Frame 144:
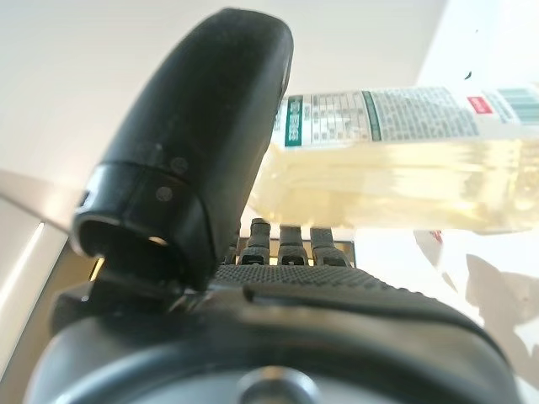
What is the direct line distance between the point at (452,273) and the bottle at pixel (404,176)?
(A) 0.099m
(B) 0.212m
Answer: (A)
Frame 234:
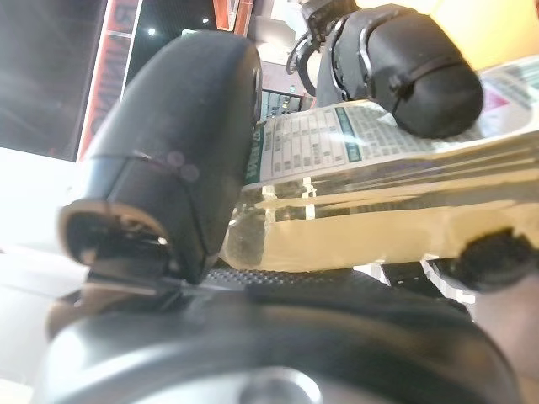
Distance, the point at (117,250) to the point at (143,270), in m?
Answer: 0.007m
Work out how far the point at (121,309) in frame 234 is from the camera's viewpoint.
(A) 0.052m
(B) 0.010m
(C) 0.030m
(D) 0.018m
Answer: (A)
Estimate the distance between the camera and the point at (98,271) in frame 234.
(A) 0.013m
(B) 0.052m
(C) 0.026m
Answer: (B)
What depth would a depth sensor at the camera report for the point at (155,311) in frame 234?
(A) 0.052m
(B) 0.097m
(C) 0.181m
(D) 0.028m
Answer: (A)
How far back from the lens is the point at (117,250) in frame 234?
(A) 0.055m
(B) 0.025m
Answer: (A)
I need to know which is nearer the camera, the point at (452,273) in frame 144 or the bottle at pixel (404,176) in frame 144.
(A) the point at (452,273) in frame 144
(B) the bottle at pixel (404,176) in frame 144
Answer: (B)
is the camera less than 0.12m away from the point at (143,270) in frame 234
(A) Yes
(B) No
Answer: (A)
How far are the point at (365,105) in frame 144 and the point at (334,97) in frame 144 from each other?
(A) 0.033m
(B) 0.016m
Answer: (B)
